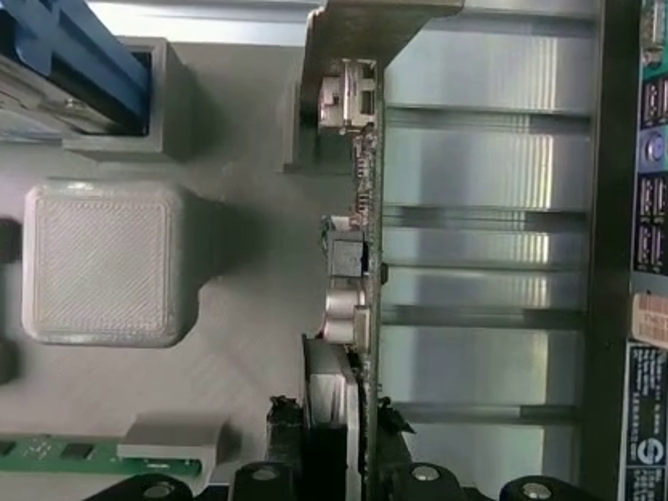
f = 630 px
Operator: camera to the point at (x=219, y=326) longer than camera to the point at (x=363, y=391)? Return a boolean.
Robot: True
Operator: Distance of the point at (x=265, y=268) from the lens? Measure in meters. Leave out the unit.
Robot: 0.249
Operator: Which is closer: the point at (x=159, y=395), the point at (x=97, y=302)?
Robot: point at (x=97, y=302)
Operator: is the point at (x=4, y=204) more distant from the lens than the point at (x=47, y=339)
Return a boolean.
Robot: True
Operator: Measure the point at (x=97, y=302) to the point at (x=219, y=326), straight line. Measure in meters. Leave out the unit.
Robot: 0.145
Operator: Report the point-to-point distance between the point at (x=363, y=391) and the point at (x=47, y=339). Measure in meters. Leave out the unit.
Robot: 0.064
